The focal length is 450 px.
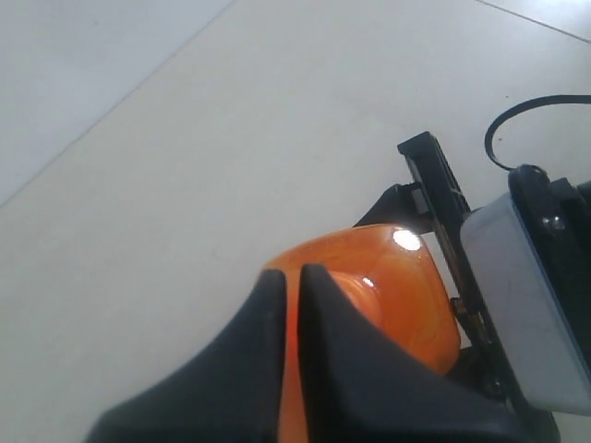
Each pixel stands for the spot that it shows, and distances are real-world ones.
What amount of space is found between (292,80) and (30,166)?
276 millimetres

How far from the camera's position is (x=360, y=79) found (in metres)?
0.483

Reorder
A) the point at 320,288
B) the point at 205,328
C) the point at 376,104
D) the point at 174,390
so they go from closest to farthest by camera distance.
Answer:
the point at 174,390, the point at 320,288, the point at 205,328, the point at 376,104

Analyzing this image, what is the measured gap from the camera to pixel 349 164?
1.443 feet

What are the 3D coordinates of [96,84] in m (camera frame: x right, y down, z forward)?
(-0.203, -0.120, 0.474)

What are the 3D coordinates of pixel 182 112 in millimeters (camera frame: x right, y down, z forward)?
(-116, -93, 476)

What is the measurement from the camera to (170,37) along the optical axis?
1.729ft

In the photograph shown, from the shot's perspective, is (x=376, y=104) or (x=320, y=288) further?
(x=376, y=104)

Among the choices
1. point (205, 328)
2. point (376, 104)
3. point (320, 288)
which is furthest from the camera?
point (376, 104)

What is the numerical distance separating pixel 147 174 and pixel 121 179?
0.025 meters

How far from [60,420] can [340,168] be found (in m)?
0.310

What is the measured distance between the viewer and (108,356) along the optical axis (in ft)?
1.211

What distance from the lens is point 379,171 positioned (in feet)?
1.428

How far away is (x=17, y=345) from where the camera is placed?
0.374 m

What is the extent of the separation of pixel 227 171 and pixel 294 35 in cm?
18.3

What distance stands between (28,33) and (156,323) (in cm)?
26.6

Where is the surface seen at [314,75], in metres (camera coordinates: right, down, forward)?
(0.023, -0.134, 0.488)

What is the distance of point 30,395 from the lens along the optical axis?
0.356 metres

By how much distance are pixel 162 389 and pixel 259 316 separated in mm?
29

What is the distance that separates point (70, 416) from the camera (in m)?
0.348

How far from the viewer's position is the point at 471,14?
0.514m

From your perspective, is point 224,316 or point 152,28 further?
point 152,28

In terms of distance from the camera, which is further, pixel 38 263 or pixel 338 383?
pixel 38 263
